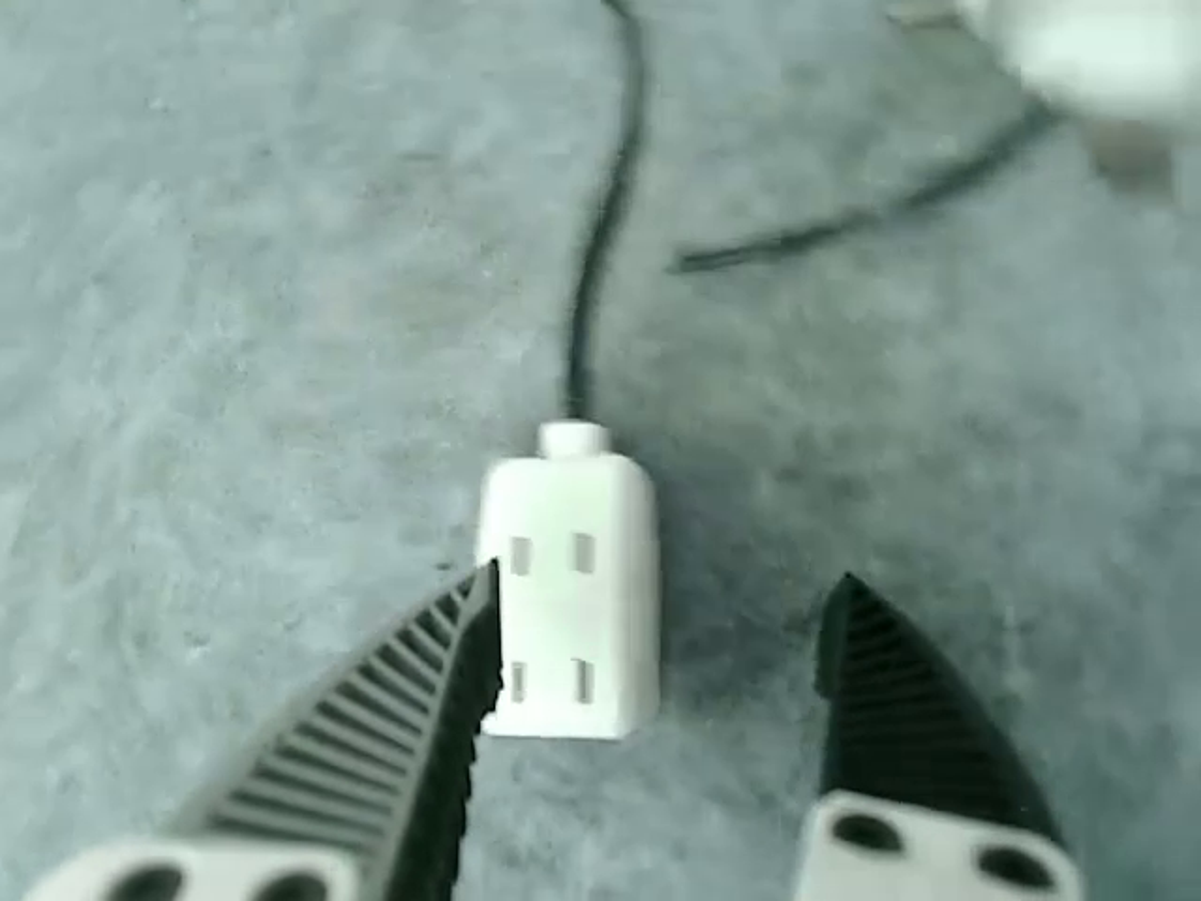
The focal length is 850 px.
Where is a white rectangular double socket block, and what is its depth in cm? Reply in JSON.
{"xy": [569, 524], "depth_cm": 15.0}
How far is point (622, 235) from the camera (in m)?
0.18
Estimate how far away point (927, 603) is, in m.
0.14
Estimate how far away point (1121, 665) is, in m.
0.13
